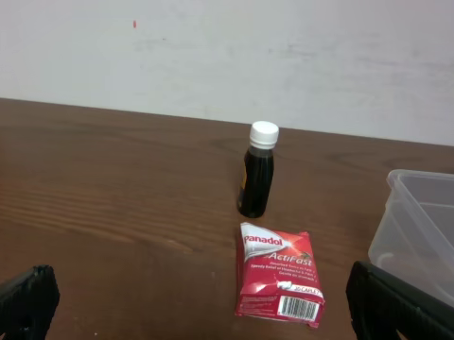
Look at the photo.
A scan reads the image's pixels row by row starting from the top. Which does it reach first, the packet at pixel column 278, row 278 or the bottle at pixel column 254, row 188? The bottle.
Sharing only one half of the picture, right or left, which half would mostly leave out the container at pixel column 433, row 245? Left.
If the camera pans steadily, which direction, right or left, makes the container at pixel column 433, row 245 drop out of view soonest? Left.
Which direction, left or right, in the camera's frame, would you tell someone to slide the gripper so it sits level with the packet at pixel column 278, row 278 side to side? Right.
